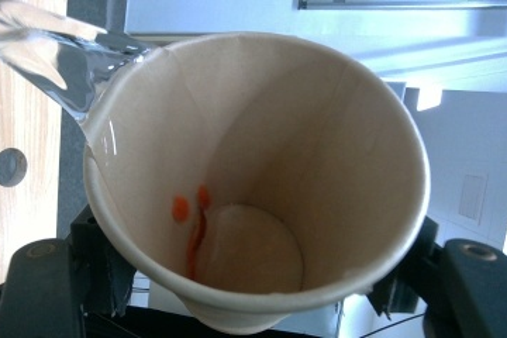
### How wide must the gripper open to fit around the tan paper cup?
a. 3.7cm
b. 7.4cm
b

